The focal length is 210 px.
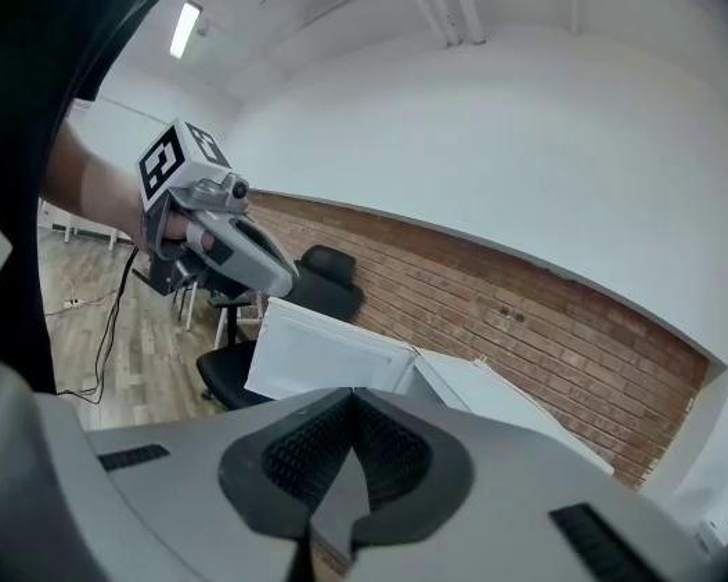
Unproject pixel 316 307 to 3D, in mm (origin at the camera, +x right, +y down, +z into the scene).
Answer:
(-251, 88, 1072)

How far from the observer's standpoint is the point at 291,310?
0.402m

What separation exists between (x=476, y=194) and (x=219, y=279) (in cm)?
89.3

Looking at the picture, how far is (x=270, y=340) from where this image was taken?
0.408m

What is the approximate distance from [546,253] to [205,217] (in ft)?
2.911

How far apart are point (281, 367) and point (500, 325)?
2.663ft

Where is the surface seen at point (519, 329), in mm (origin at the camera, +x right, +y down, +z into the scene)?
(623, 157, 718)

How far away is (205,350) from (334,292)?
3.837 feet

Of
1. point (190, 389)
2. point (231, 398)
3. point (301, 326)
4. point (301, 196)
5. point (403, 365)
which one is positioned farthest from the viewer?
point (301, 196)

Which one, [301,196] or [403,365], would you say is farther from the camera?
[301,196]

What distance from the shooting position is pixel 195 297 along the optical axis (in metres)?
1.875

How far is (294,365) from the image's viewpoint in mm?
433

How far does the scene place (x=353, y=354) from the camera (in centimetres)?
44.7

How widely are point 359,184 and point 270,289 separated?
1.055m

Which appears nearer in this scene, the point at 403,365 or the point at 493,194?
the point at 403,365

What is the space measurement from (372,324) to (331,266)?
381 mm

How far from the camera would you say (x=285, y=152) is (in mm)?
1505

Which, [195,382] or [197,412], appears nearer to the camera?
[197,412]

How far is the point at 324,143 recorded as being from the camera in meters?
1.242

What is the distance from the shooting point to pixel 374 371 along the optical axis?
46.5cm

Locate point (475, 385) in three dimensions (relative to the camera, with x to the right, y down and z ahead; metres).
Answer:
(0.237, 0.200, 0.392)

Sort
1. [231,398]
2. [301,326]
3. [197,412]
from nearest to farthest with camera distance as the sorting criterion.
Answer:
[301,326] < [231,398] < [197,412]

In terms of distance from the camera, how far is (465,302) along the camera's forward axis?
0.846 meters
